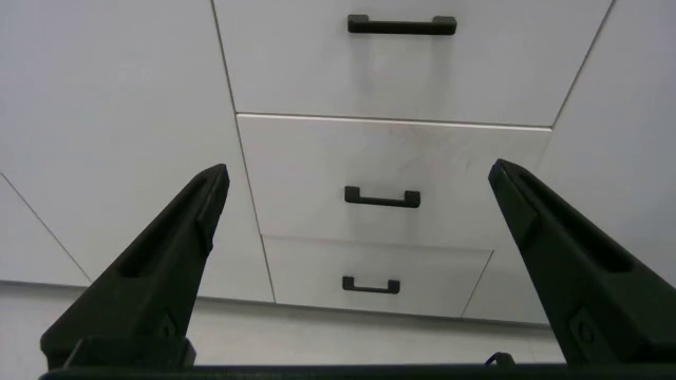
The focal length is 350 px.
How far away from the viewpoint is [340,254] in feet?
1.88

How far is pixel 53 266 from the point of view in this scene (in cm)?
69.1

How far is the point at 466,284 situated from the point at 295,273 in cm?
30.0

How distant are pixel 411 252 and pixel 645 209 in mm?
321

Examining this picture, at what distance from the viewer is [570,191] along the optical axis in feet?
1.48

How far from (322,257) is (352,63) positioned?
1.067 ft

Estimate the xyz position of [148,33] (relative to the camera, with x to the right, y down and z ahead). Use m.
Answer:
(-0.199, -0.169, 0.365)

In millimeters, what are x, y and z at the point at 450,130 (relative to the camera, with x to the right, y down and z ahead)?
(136, -74, 409)

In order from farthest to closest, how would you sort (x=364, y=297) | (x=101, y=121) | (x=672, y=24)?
(x=364, y=297) > (x=101, y=121) > (x=672, y=24)

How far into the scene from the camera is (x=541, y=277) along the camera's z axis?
0.10 metres

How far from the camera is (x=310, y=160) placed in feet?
1.49

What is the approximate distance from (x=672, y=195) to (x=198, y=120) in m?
0.62

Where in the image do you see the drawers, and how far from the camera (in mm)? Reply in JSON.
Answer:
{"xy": [391, 179], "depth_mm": 462}

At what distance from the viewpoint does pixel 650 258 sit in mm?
516

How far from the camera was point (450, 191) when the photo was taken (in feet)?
1.53

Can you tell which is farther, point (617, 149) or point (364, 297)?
point (364, 297)

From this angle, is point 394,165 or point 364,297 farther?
point 364,297

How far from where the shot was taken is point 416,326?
0.74 m
